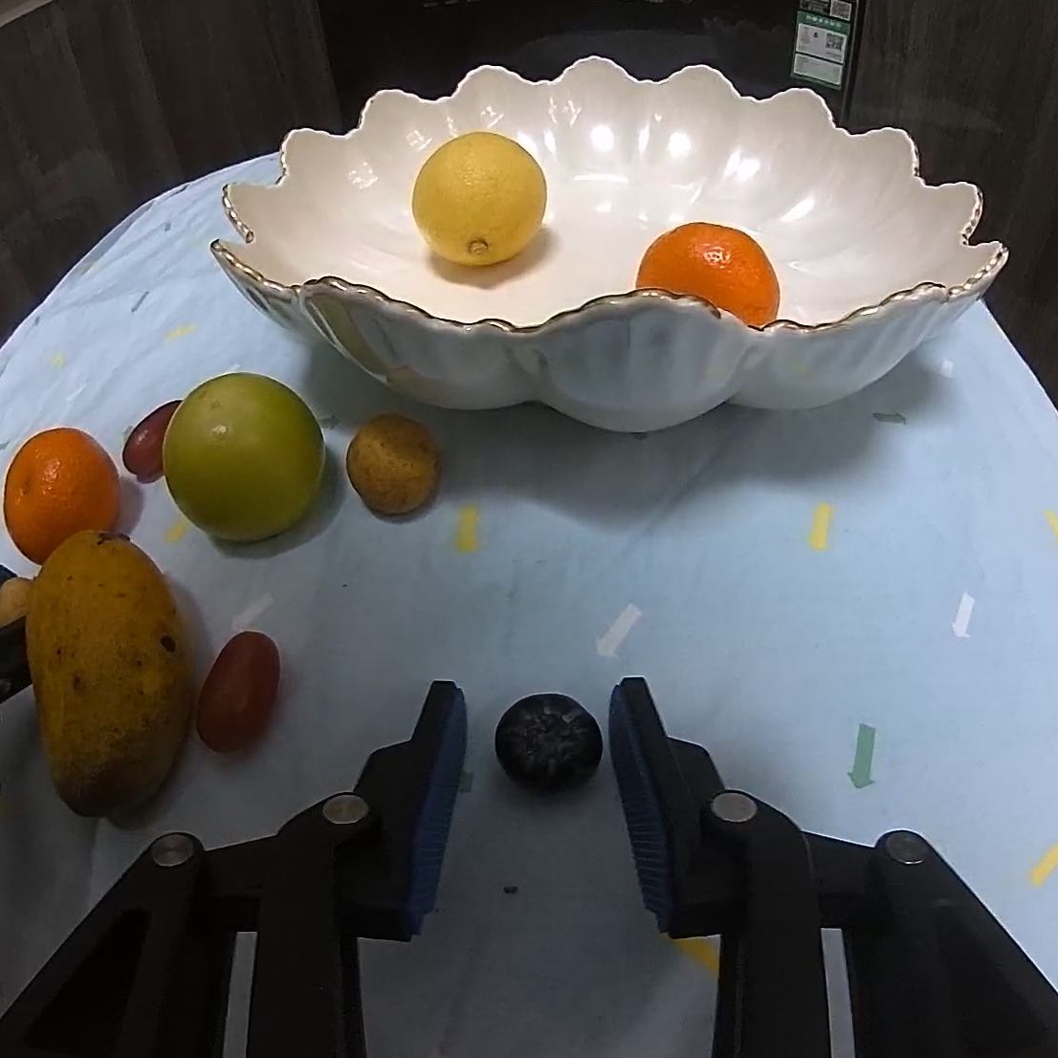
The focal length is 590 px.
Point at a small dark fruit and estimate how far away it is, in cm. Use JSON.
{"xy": [549, 740], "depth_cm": 11.1}
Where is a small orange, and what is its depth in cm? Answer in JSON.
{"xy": [710, 274], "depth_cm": 14.9}
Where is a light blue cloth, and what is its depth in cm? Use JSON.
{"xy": [815, 611], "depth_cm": 13.3}
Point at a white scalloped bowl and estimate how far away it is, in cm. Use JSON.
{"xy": [624, 382], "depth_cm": 11.4}
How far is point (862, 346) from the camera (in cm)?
10.7
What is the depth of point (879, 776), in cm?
10.9
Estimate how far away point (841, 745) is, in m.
0.114
